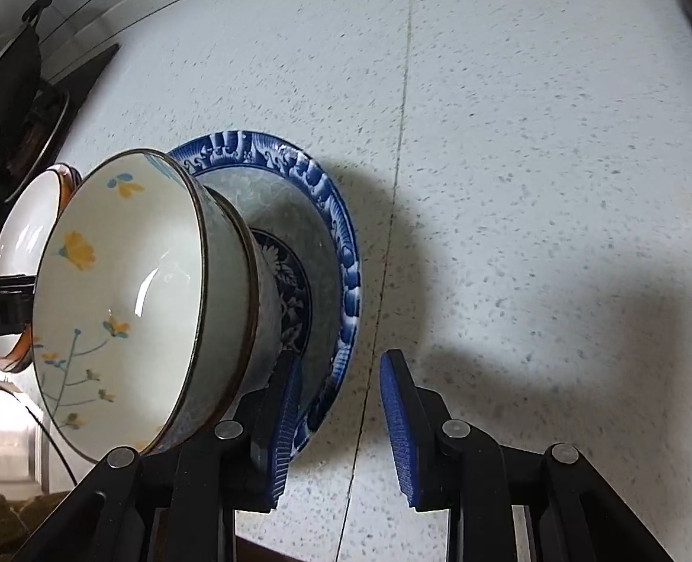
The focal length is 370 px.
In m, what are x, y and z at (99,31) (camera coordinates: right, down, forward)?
(-0.411, -0.414, 0.392)

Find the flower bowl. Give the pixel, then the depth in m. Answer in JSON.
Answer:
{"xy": [120, 301], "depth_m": 0.149}

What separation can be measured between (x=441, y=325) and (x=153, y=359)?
13.2 centimetres

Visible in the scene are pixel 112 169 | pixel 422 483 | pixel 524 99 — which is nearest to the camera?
pixel 422 483

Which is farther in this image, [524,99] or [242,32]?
[242,32]

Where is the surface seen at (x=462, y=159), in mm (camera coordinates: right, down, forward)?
(58, -60, 166)

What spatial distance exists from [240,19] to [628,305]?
378 mm

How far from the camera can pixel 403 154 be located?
0.18 metres

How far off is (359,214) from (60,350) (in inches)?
6.07

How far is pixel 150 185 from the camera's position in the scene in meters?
0.12

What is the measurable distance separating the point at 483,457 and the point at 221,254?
8.2 cm

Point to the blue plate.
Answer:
(333, 230)

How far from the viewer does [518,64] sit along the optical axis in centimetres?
17.3

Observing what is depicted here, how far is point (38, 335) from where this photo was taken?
0.11m

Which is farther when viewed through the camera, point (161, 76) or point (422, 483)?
point (161, 76)

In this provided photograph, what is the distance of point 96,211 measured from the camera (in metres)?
0.13

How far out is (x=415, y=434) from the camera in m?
0.08

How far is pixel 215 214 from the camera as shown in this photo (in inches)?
3.80

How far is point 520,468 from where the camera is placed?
6.9cm
